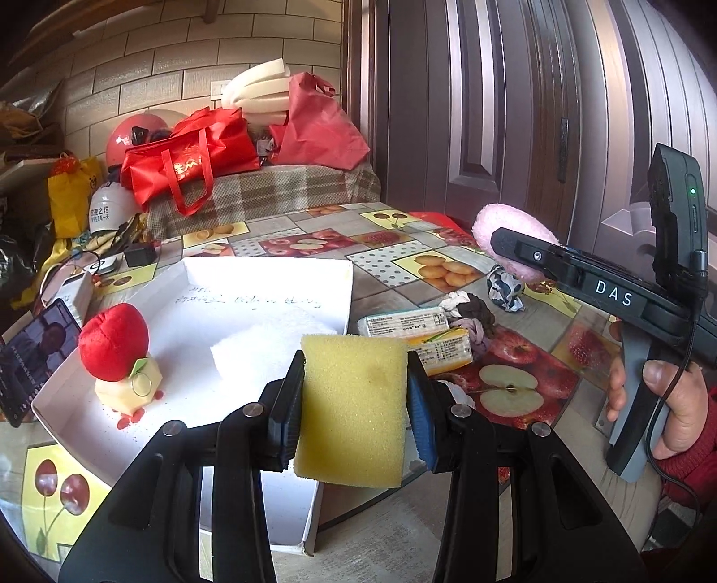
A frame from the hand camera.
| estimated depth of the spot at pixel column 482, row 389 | 20.7 cm |
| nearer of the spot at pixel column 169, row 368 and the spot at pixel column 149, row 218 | the spot at pixel column 169, row 368 |
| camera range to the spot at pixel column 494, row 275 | 32.2 cm |
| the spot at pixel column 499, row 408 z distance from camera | 18.8 cm |
